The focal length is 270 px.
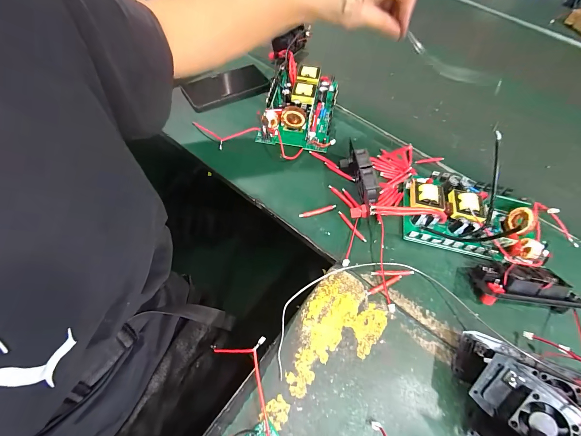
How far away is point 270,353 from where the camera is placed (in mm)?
312

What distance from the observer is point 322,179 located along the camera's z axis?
0.448m

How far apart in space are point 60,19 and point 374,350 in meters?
0.398

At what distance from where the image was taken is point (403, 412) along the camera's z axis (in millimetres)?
291

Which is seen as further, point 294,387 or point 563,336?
point 563,336

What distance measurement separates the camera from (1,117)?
14.9cm

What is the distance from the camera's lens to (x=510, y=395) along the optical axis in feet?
0.868

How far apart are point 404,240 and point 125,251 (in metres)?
0.357

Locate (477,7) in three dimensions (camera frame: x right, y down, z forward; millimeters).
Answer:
(611, -688, 889)

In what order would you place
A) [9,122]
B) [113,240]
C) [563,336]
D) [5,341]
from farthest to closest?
[563,336] > [113,240] > [5,341] > [9,122]

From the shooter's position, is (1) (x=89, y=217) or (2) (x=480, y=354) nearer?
(1) (x=89, y=217)

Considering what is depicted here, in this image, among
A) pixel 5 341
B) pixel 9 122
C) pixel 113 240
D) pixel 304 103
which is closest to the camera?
pixel 9 122

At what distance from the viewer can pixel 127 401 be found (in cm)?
31.4

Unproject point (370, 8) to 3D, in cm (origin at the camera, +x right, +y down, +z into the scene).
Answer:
(10.1, -26.4, 34.2)

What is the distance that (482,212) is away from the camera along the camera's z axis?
0.398m

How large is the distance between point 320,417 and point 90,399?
25.0 cm

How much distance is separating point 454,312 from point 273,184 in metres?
0.310

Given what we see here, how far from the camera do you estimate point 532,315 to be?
1.179 ft

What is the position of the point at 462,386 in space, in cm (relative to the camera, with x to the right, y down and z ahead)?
(19.5, 19.1, 30.8)

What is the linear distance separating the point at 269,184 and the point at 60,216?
0.281 meters

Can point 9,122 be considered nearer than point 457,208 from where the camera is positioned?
Yes

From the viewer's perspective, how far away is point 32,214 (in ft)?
0.577

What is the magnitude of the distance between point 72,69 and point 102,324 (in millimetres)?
227
